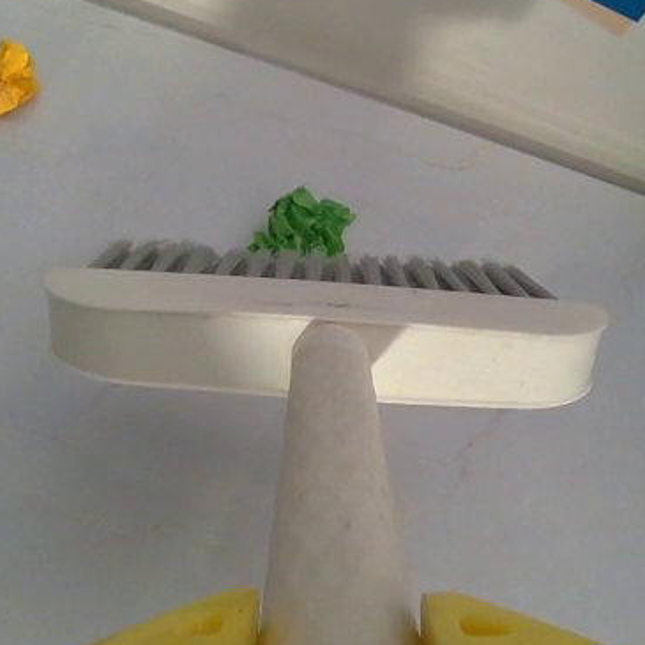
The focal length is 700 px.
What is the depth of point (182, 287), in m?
0.18
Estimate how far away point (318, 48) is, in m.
0.58
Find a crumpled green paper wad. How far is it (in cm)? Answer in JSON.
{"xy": [303, 223], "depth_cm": 39.9}
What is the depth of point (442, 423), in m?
0.39
